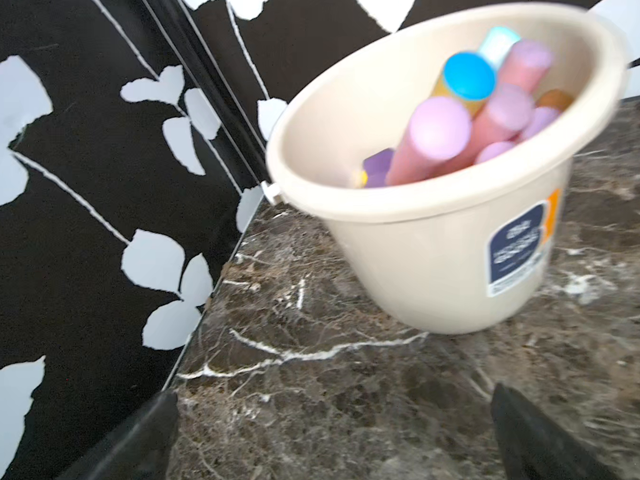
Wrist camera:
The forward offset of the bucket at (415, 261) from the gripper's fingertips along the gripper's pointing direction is 0.096 meters.
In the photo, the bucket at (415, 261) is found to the right of the gripper.
